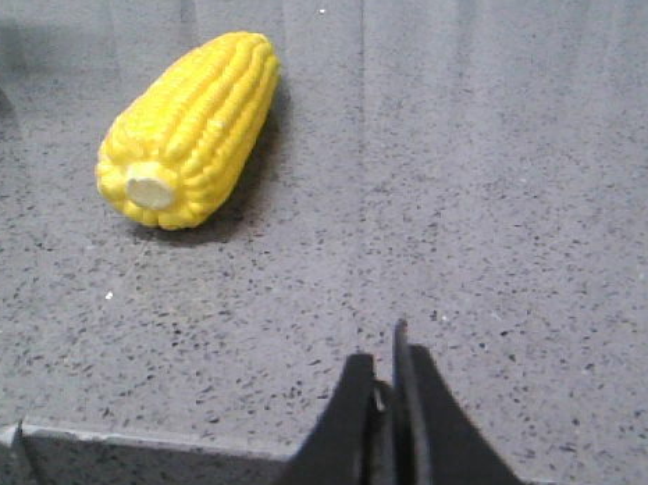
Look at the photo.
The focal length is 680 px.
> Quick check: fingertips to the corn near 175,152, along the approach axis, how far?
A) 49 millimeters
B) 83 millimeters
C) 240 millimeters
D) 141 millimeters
D)
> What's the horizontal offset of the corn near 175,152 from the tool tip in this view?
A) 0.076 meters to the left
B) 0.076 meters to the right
A)
